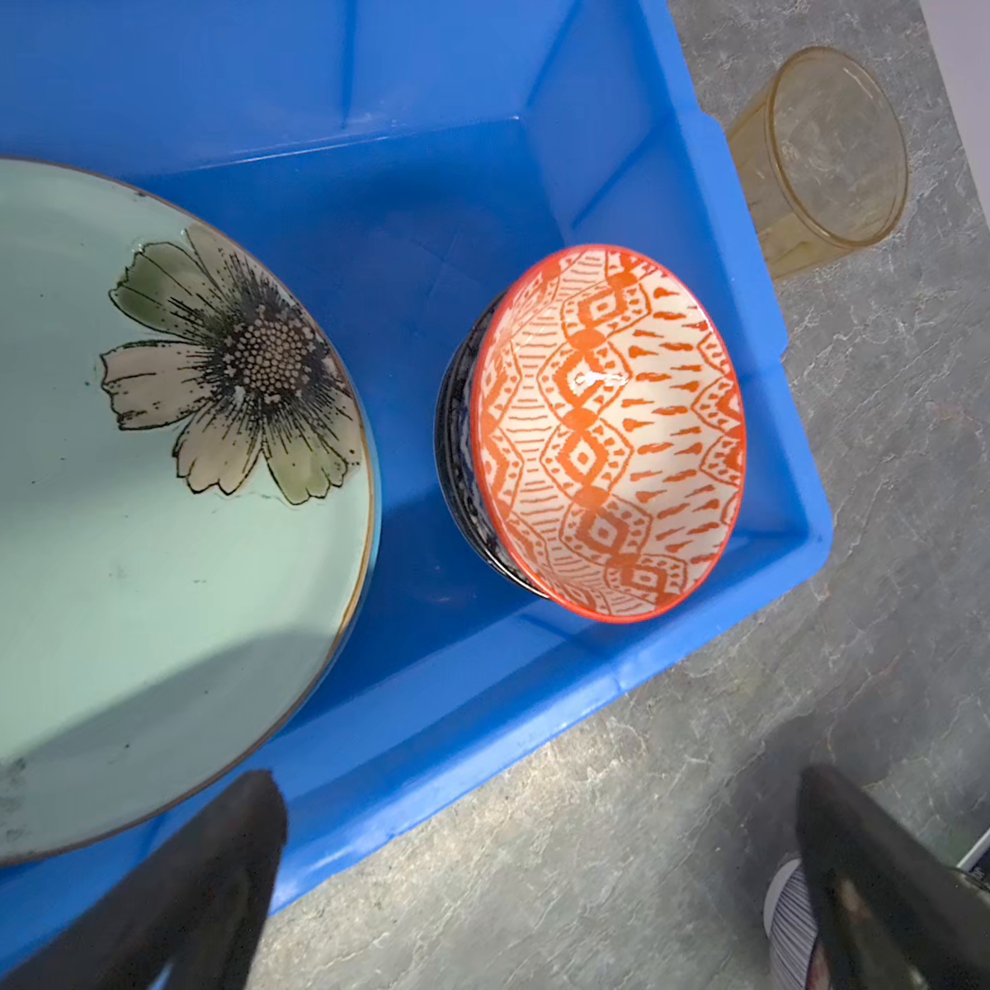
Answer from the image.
[request] How far apart are the jaw tips and the pale green flower plate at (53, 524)?
1. 397 mm
2. 182 mm
[reply] 2
[request] Along the gripper's pointing direction, how far is the fingertip plane from the blue bin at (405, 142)?
1. 154 mm
2. 241 mm
[reply] 2
[request] gap between jaw tips and the orange-patterned bowl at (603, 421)?
1. 168 mm
2. 38 mm
3. 18 mm
4. 79 mm
[reply] 1
